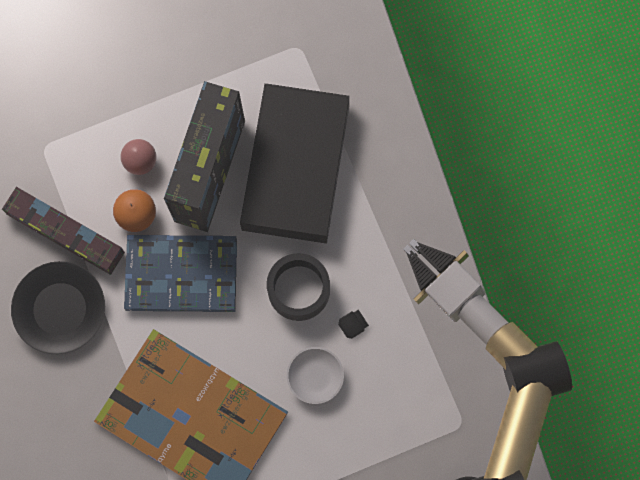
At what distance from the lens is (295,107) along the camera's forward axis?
2309 mm

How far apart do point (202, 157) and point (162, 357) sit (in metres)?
0.319

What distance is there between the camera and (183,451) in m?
2.228

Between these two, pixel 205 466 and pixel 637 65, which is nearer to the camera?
pixel 205 466

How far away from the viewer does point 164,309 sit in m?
2.274

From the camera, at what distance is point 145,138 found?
2.354 m

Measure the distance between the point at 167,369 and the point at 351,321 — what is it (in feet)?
0.961

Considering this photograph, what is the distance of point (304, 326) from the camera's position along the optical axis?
7.485 ft

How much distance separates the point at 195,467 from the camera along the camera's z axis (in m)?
2.222

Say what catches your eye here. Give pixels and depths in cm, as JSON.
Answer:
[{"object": "plug", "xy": [353, 324], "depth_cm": 227.4}, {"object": "box", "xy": [205, 156], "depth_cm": 219.0}]

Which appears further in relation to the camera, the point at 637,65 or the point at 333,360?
the point at 637,65

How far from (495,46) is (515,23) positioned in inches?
2.68

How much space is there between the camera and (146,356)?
226.2cm

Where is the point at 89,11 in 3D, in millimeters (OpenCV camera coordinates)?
(-377, -374, 2405)

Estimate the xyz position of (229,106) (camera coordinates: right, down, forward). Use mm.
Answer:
(-136, -201, 2207)

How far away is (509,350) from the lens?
1901mm

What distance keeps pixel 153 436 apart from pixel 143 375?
9.5 cm
